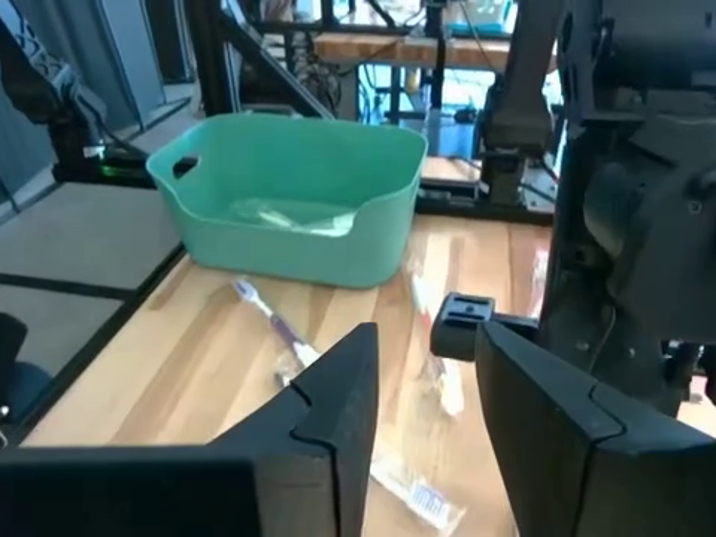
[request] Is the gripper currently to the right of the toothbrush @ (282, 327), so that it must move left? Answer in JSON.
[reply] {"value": true}
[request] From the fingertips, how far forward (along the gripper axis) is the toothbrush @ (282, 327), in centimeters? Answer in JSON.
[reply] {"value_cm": 31.5}
